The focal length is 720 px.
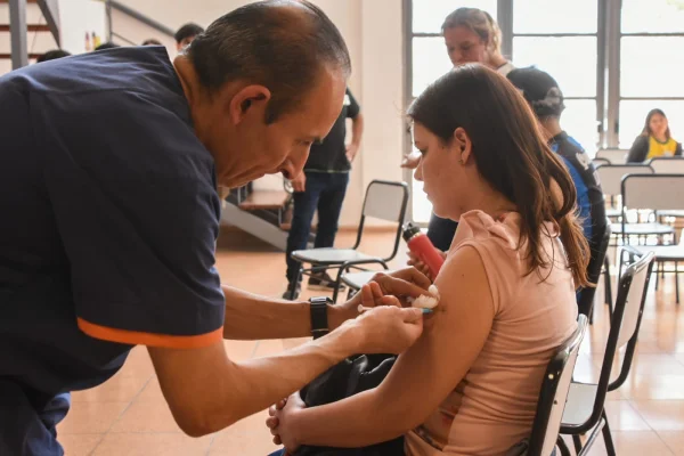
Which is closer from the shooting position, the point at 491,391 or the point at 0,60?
the point at 491,391

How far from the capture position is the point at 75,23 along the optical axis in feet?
18.8

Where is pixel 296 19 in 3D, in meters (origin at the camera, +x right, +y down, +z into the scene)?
(-0.06, -0.27, 0.94)

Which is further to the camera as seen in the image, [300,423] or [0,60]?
[0,60]

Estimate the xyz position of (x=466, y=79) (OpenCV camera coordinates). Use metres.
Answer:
(0.23, -0.27, 1.33)

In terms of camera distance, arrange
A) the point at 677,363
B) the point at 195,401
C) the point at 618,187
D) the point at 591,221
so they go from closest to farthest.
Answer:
1. the point at 195,401
2. the point at 591,221
3. the point at 677,363
4. the point at 618,187

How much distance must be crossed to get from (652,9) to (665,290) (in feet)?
14.2

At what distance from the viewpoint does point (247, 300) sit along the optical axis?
4.57ft

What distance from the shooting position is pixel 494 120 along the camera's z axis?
4.22 feet

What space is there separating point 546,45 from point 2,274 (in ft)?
26.4

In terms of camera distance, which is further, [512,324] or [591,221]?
[591,221]

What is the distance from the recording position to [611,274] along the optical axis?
5.40 meters

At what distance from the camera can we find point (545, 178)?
1307 millimetres

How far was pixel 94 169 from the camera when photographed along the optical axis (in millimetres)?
789

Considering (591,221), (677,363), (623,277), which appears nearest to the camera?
(623,277)

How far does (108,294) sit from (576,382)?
5.29 feet

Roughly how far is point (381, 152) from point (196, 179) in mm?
7019

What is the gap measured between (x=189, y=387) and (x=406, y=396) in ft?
1.49

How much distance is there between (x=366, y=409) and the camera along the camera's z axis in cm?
124

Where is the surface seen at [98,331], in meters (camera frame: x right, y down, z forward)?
(-0.27, 0.11, 0.80)

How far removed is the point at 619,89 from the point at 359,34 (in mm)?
3041

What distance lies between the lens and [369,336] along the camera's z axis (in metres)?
1.09

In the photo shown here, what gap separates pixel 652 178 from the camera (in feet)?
14.9
